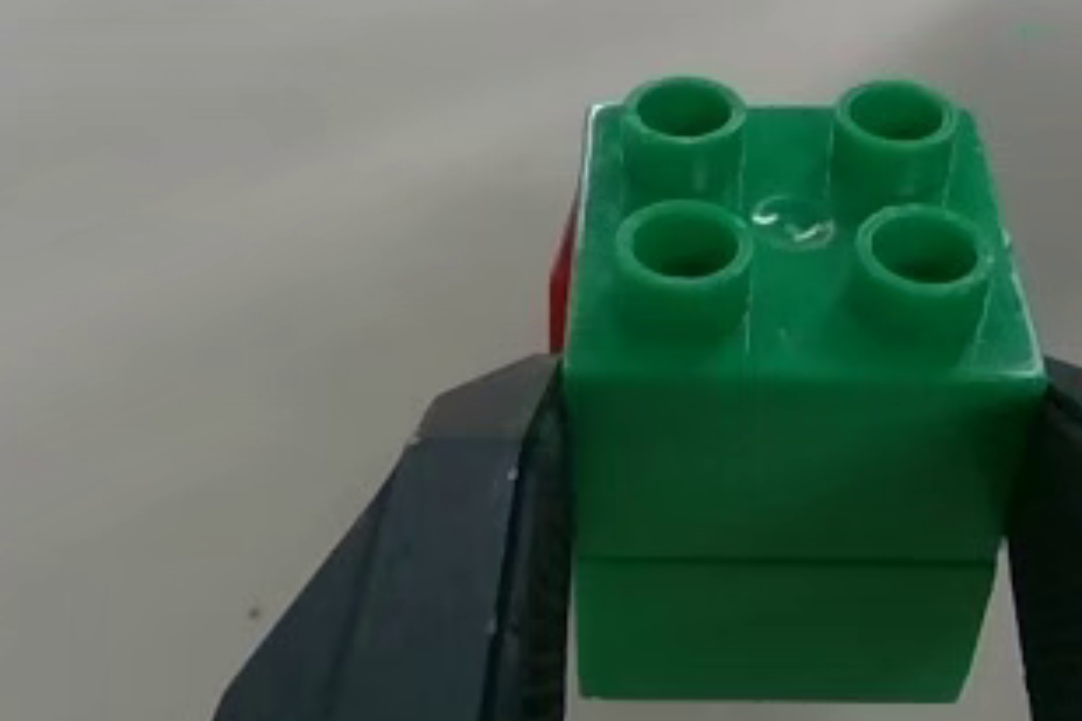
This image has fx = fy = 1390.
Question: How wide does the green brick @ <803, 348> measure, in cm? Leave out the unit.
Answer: 3

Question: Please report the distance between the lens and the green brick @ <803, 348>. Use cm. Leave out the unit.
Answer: 10

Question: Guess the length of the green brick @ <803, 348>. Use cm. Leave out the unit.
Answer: 5

